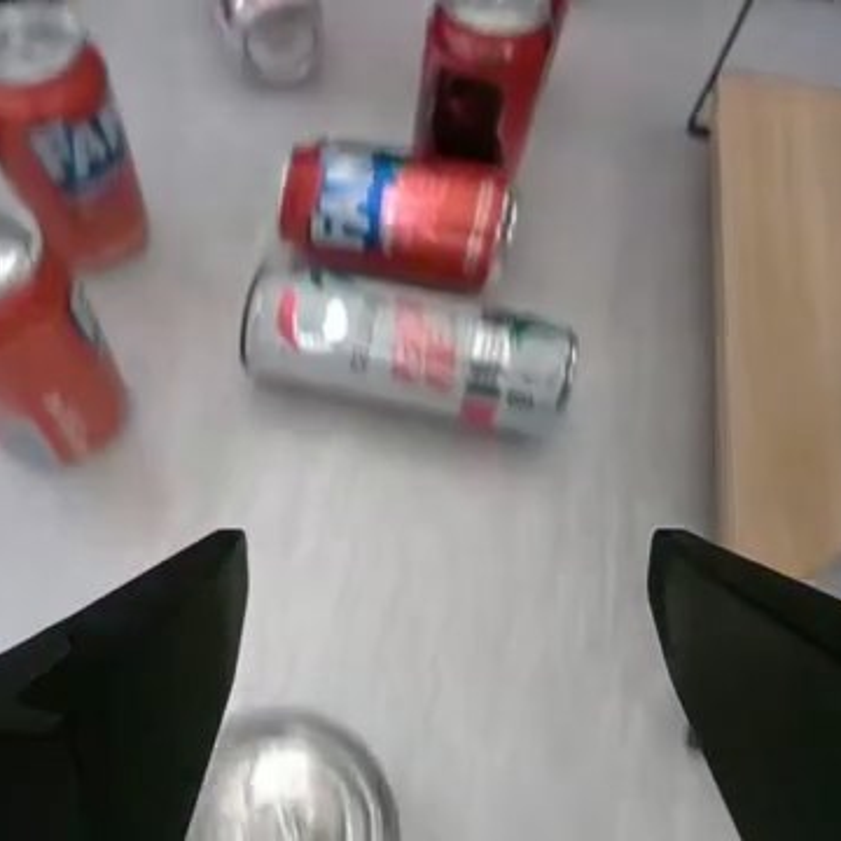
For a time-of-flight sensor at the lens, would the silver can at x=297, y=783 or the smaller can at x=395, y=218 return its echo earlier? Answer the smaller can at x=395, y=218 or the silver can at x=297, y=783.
the silver can

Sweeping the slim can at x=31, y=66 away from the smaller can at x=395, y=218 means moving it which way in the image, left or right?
left

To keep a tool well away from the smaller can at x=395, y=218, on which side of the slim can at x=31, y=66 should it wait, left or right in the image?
left

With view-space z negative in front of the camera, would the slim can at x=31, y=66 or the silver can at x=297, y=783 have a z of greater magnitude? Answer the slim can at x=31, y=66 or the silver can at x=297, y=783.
the slim can

